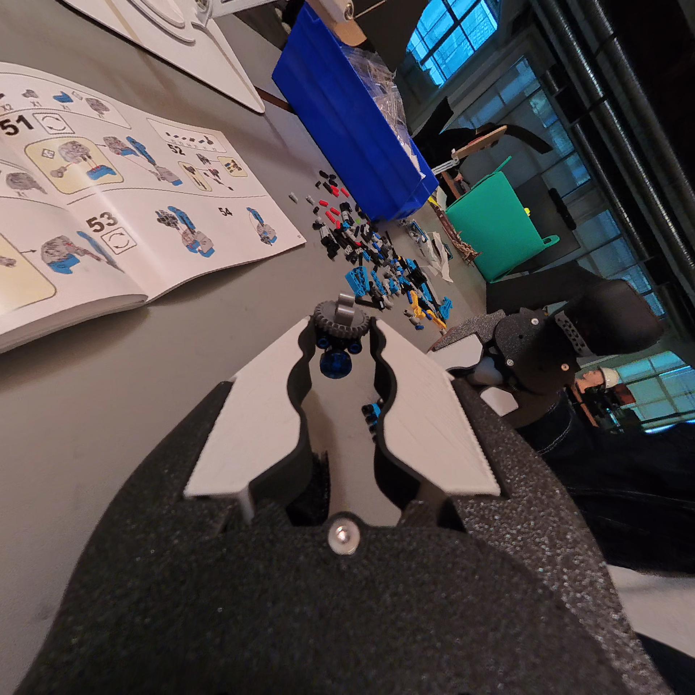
The spot at (88, 5) appears at a camera distance of two hundred sixteen millimetres.
The range from the camera to the spot at (201, 326) is one hundred seventy-two millimetres.
In the real scene, the spot at (45, 234) and the spot at (48, 513) are separated by one hundred three millimetres, point to point.
The spot at (48, 513) sits ninety-eight millimetres from the camera.
The spot at (231, 454) has a depth from the camera of seventy millimetres.
In camera coordinates, the spot at (43, 672) has a depth of forty-one millimetres.
The straight-line distance between the spot at (201, 326) and the spot at (43, 672) is one hundred fifty millimetres.
The depth of the spot at (45, 234) is one hundred fourteen millimetres.
